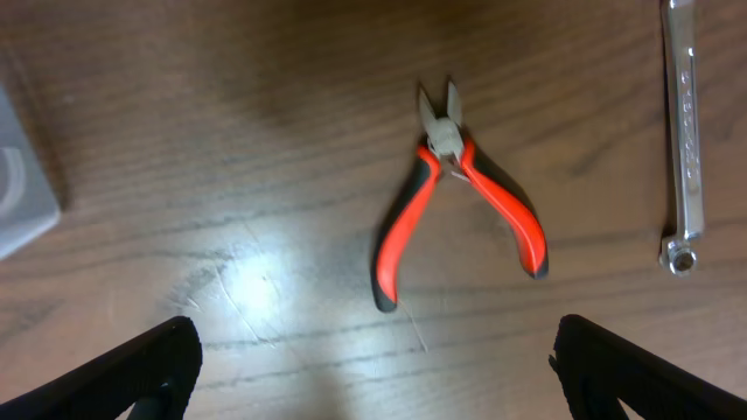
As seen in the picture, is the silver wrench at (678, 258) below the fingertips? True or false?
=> False
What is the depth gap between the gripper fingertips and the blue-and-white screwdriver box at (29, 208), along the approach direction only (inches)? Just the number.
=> 3.0
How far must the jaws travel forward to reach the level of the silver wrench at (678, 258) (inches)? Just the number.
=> 3.9
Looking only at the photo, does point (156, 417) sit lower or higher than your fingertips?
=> Lower
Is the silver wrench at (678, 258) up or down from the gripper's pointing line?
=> down
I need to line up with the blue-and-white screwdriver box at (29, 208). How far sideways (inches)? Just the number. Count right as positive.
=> -5.9
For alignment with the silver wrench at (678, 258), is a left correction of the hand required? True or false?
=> False
